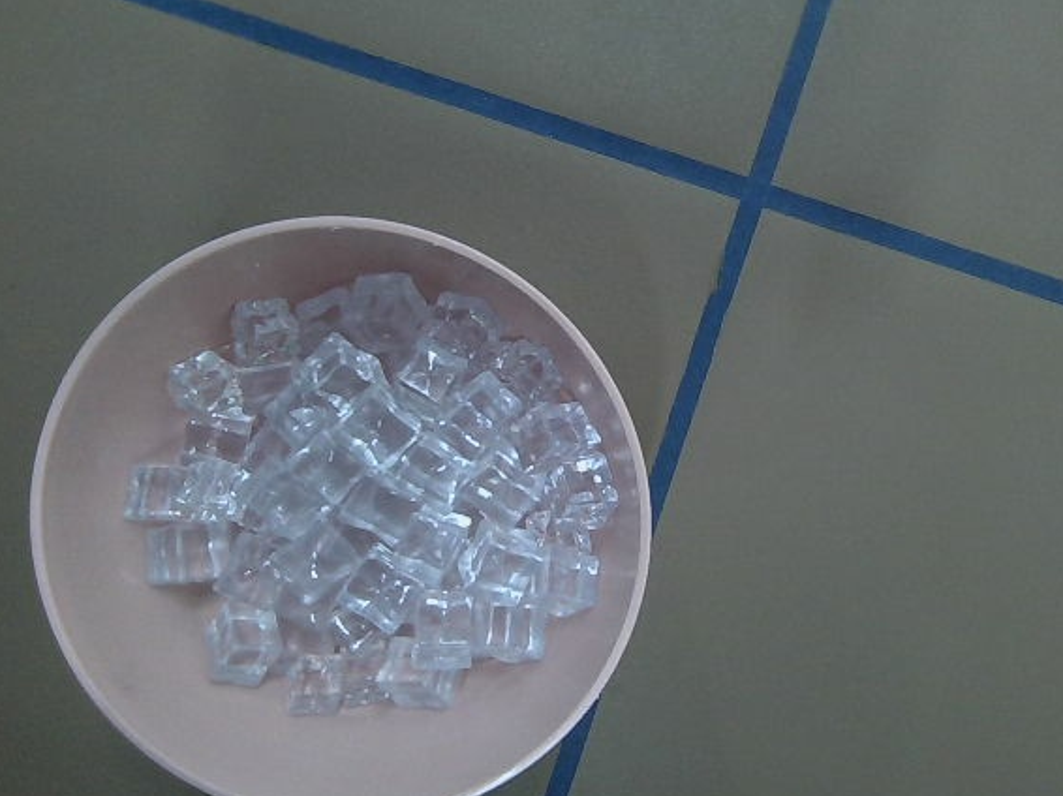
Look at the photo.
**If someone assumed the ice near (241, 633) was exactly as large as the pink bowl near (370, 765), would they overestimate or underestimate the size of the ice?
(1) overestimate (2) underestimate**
1

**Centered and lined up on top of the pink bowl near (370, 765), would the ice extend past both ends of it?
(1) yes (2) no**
2

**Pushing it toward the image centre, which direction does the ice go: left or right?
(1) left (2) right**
2

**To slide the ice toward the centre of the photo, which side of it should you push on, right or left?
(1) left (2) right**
1

